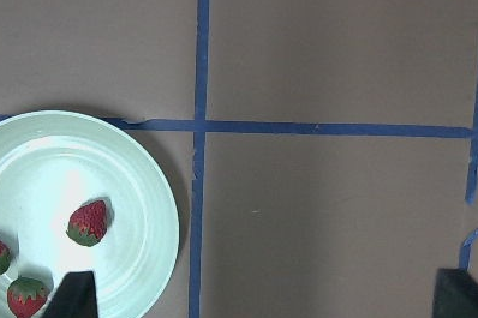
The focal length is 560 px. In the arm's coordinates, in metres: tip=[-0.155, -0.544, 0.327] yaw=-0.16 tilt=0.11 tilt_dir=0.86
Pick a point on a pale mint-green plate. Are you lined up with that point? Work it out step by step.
Pale mint-green plate: at (17, 181)
Where the gripper would land: (224, 154)
Gap right in the image ≈ -0.170 m
Gap up in the image ≈ -0.018 m
Image right, in the arm's axes = (cos(yaw), sin(yaw)) = (cos(-0.16), sin(-0.16)) = (0.987, -0.159)
Image up, in the arm's axes = (-sin(yaw), cos(yaw)) = (0.159, 0.987)
Move = gap right · image right + gap up · image up = -0.170 · (0.987, -0.159) + (-0.018) · (0.159, 0.987) = (-0.171, 0.009) m
Goal = tip + move = (-0.155, -0.544) + (-0.171, 0.009) = (-0.326, -0.535) m
Length of the move = √((-0.171)² + 0.009²) = 0.171 m
Lined up (within 0.02 m)? 0.171 ≥ 0.02, so no
